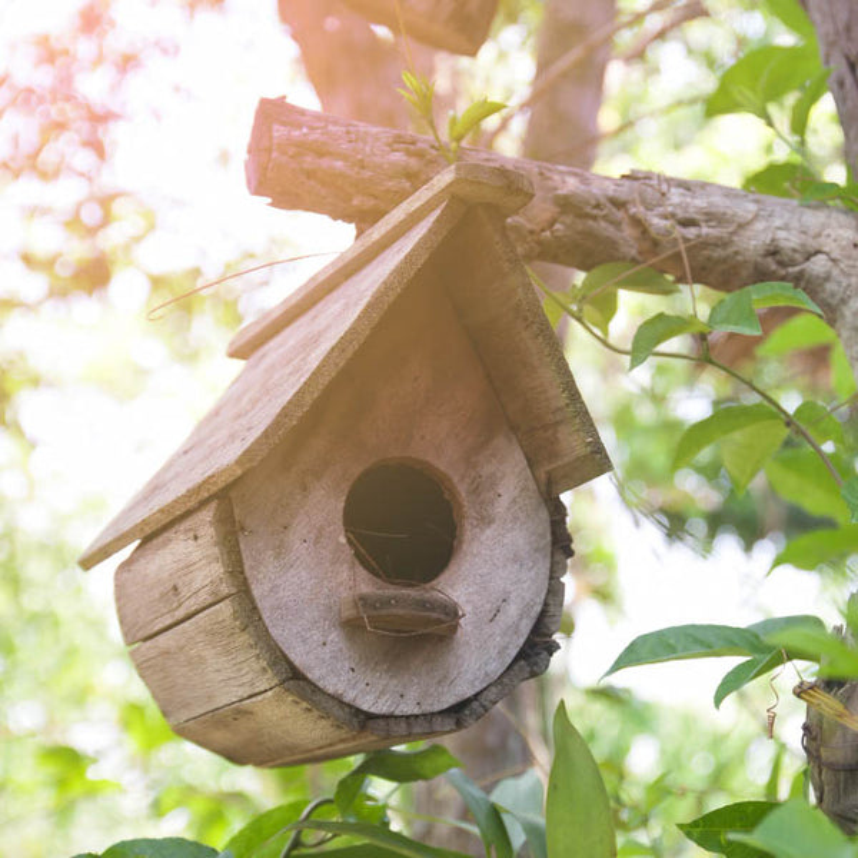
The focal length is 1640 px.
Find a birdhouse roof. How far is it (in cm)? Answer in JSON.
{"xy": [351, 318], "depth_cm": 60.8}
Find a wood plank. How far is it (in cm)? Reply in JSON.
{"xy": [273, 388], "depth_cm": 64.1}
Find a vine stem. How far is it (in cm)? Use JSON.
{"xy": [717, 365], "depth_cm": 65.7}
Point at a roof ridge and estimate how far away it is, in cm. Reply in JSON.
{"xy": [386, 233], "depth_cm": 64.8}
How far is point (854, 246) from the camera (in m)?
0.73
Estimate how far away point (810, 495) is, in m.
0.70
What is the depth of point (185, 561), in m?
0.63
